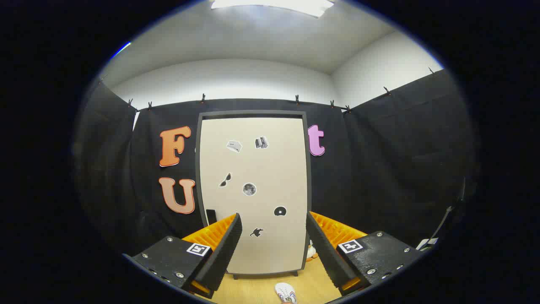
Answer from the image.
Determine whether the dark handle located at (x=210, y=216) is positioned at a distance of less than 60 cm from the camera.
yes
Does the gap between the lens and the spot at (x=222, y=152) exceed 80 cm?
no
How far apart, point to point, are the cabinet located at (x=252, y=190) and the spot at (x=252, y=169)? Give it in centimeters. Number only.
7.2
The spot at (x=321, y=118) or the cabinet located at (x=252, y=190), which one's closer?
cabinet located at (x=252, y=190)
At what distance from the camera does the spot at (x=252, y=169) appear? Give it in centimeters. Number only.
39.9
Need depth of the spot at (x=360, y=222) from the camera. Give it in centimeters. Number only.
90.4
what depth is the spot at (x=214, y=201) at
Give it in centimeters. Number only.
36.7
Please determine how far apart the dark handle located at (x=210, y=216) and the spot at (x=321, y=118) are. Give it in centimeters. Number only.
113.0
